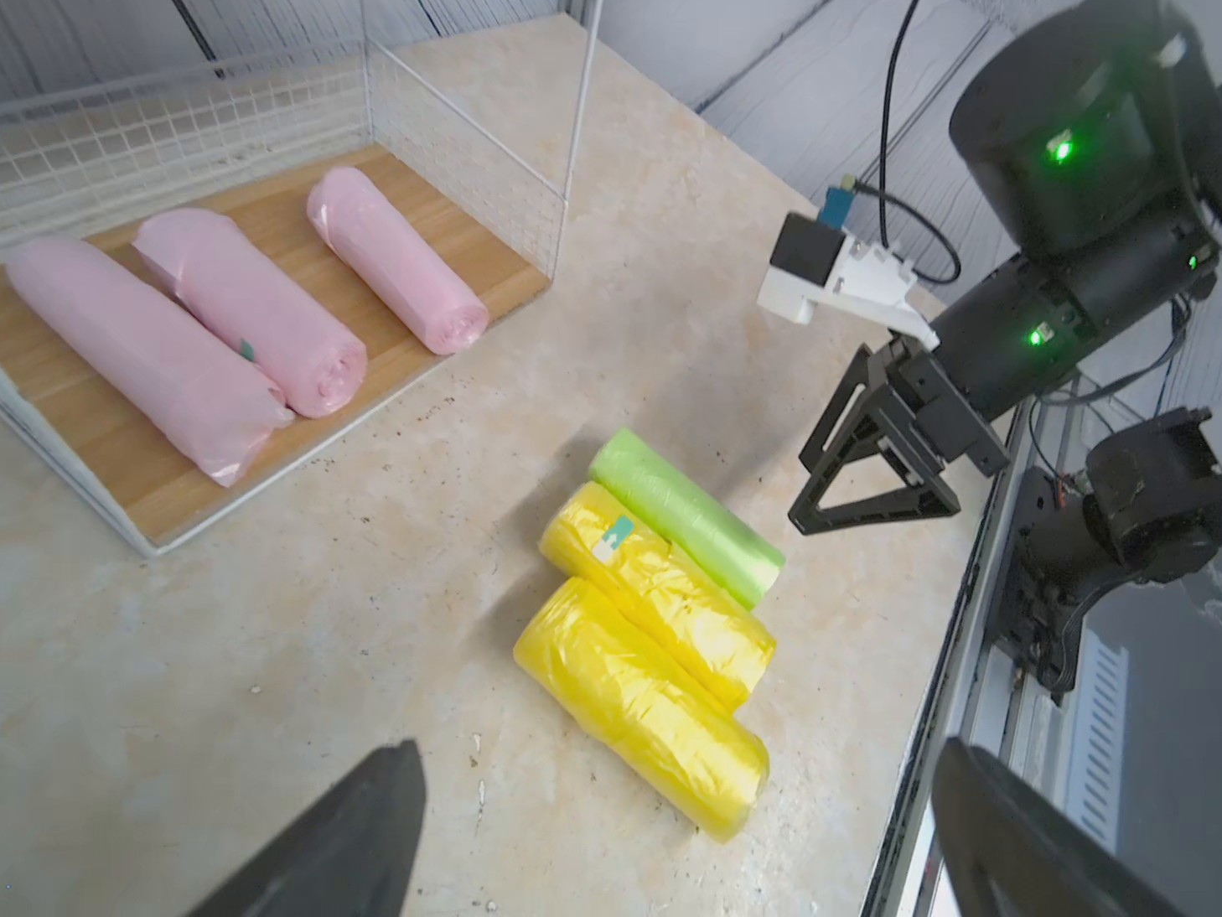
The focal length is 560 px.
Input: Width across the separate pink roll at (366, 230), please.
1. 4 centimetres
2. 9 centimetres
Output: 1
Input: will need to grip the yellow roll at (601, 545), how wide is it
1. 4 centimetres
2. 3 centimetres
3. 1 centimetre
4. 2 centimetres
Output: 1
Input: The pale pink roll at (237, 293) and the separate pink roll at (366, 230): which is further from the camera?
1. the pale pink roll
2. the separate pink roll
Output: 2
Input: Longest visible extent of the yellow roll at (601, 545)?
1. 3 centimetres
2. 5 centimetres
3. 8 centimetres
4. 13 centimetres
Output: 4
Input: Could you work out the distance between the separate pink roll at (366, 230) and the green roll at (639, 479)?
1. 23 centimetres
2. 90 centimetres
3. 45 centimetres
Output: 1
Input: For this image, determine the depth of the green roll at (639, 479).
1. 33 centimetres
2. 53 centimetres
3. 21 centimetres
4. 13 centimetres
Output: 1
